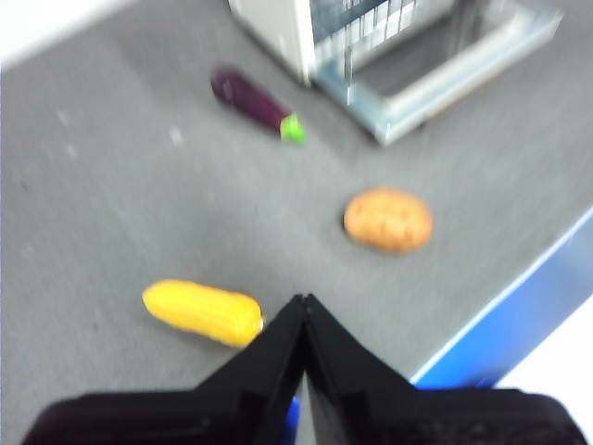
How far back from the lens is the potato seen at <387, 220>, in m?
0.434 m

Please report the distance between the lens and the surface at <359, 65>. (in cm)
60.3 cm

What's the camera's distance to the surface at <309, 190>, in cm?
52.1 cm

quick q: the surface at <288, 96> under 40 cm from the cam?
No

